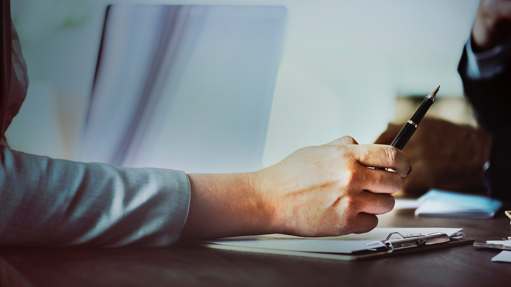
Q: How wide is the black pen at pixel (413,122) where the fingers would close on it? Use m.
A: 0.010
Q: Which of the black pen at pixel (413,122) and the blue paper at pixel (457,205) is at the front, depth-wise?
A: black pen
